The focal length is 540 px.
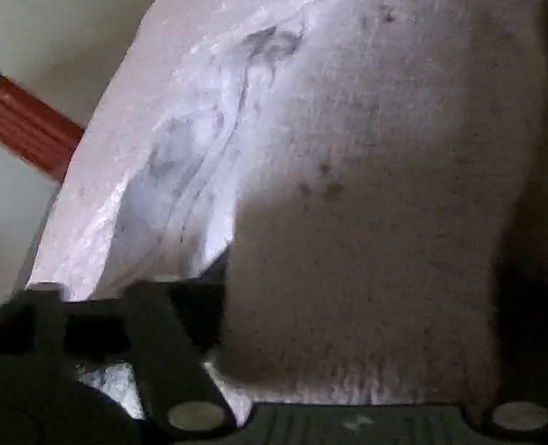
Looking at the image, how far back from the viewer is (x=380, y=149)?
10.5 cm

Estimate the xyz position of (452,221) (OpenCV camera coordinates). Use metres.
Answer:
(0.034, 0.000, 0.099)

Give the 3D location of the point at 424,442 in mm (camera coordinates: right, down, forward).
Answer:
(16, 25, 55)

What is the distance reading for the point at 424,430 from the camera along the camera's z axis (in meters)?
0.058

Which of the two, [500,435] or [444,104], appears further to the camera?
[444,104]

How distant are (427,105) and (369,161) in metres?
0.017

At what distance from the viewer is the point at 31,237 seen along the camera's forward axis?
5.359 feet

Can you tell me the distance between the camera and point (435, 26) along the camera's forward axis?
0.373 ft

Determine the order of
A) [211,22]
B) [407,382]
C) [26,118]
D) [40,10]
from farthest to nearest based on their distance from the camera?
1. [40,10]
2. [26,118]
3. [211,22]
4. [407,382]

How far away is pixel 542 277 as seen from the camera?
129 mm

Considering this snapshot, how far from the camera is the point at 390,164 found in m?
0.104

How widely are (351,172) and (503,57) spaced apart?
0.152 ft

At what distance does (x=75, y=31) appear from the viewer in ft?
5.829

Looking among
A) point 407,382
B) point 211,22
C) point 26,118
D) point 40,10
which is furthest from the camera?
point 40,10

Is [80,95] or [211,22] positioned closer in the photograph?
[211,22]

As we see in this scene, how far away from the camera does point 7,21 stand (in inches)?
64.63

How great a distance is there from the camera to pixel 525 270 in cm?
13.5

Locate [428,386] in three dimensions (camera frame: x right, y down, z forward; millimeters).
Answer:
(25, 29, 88)

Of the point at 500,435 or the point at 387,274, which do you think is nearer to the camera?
the point at 500,435

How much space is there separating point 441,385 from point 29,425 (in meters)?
0.065

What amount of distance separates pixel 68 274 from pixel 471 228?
0.543 meters
